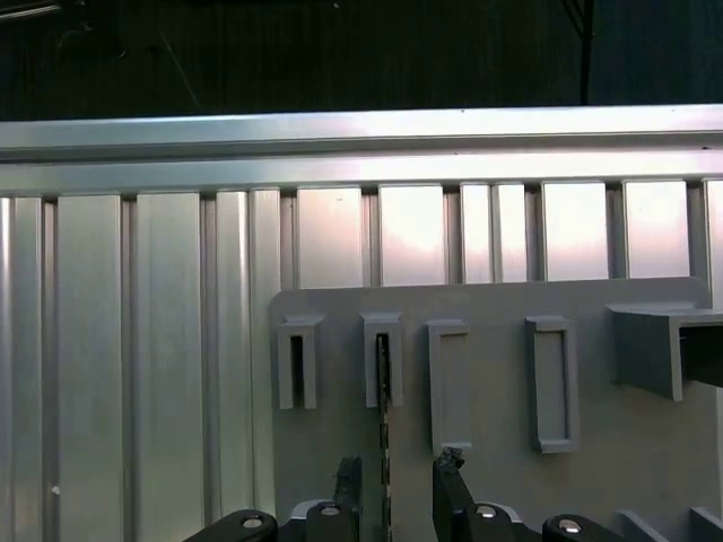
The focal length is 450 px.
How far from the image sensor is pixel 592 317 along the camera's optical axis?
0.690 ft

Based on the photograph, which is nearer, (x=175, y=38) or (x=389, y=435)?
(x=389, y=435)

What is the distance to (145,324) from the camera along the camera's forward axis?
8.58 inches

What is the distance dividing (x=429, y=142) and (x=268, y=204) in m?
0.09

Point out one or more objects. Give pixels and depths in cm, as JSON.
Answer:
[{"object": "gray holder", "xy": [633, 453], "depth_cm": 20.9}]

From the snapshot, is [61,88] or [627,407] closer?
[627,407]

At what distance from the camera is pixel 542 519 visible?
0.685 feet

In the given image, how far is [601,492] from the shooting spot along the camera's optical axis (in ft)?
0.69

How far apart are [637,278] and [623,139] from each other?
0.226 feet

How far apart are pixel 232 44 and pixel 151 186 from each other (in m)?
0.97

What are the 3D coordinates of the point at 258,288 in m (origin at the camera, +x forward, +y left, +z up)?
(0.218, 0.049, -0.006)

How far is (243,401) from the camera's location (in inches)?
8.53

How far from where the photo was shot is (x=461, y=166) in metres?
0.22

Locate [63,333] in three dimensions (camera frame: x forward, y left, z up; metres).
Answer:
(0.217, 0.145, -0.028)

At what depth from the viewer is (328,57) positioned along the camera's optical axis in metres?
1.03

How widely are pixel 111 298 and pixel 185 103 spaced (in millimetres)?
947

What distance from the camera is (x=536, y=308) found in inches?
8.26
